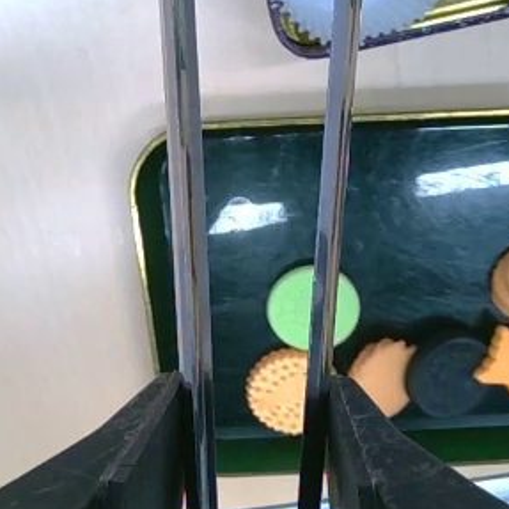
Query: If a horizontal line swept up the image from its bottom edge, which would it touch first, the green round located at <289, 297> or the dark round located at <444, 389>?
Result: the dark round
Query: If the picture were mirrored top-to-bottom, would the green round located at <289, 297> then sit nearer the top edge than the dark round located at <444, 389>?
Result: no
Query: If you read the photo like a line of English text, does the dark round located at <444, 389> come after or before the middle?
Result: after
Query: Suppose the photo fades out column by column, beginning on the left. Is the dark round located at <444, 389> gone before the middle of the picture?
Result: no
